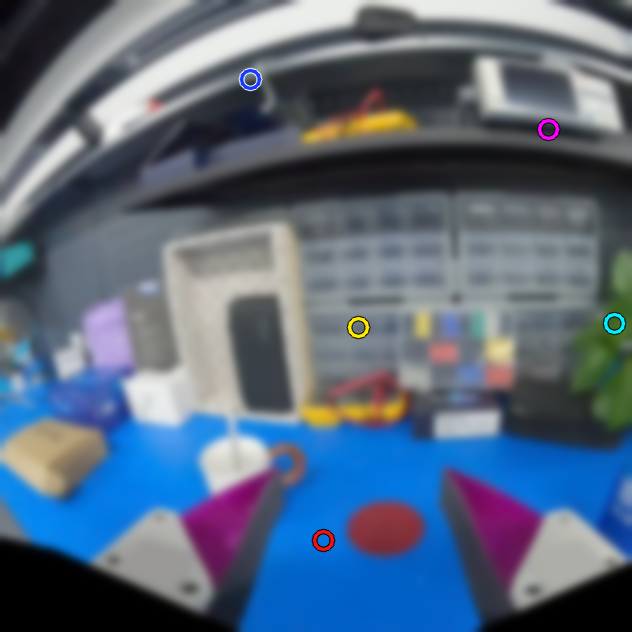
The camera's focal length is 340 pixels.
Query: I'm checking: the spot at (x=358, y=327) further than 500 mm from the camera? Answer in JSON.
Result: {"value": true}
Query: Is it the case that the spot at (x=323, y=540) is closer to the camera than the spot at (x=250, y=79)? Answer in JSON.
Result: {"value": true}
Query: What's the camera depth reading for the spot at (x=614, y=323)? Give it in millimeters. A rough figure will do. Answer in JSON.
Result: {"value_mm": 359}
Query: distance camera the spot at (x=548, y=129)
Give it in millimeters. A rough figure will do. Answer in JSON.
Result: {"value_mm": 325}
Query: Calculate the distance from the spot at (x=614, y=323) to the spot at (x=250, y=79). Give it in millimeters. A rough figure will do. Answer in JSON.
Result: {"value_mm": 747}
